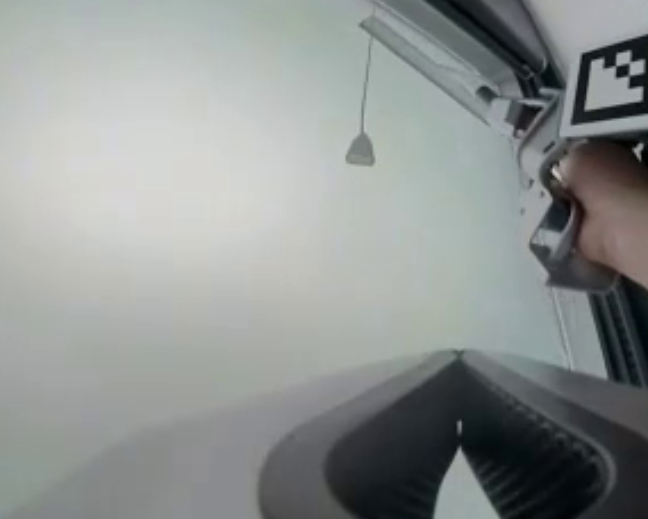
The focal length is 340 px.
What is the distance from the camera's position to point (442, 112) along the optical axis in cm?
43.1

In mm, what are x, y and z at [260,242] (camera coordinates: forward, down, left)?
(255, -11, 45)

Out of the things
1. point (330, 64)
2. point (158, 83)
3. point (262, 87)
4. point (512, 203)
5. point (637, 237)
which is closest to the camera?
point (637, 237)

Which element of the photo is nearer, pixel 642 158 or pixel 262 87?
pixel 642 158

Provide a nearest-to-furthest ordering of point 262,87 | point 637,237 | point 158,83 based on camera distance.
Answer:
point 637,237
point 158,83
point 262,87

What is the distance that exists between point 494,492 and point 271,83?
0.338 meters

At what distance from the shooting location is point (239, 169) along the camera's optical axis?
0.877 ft

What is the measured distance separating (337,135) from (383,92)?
0.115 meters

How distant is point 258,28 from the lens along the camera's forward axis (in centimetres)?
32.5

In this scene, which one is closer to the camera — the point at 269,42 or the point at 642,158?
the point at 642,158

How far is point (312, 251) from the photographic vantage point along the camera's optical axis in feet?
0.888

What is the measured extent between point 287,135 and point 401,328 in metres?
0.189

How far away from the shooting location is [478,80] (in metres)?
0.529

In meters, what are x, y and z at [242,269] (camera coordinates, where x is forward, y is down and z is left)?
(0.243, 0.007, 0.054)

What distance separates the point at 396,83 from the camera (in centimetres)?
40.5

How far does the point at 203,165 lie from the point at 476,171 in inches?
13.06

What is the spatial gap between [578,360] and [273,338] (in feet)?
1.201

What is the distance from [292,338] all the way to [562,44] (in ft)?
2.528

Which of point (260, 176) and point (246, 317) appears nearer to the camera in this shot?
point (246, 317)

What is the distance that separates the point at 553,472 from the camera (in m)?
0.062

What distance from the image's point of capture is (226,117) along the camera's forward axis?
276 mm

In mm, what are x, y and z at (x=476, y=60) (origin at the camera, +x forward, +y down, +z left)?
(511, -363, -255)

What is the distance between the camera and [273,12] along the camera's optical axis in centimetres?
34.4
